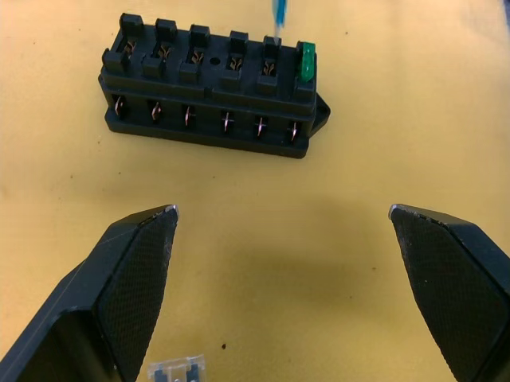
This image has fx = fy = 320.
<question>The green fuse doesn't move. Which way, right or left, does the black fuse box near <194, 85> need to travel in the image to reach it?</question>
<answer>right</answer>
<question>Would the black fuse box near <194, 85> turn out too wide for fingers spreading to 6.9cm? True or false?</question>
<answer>false</answer>
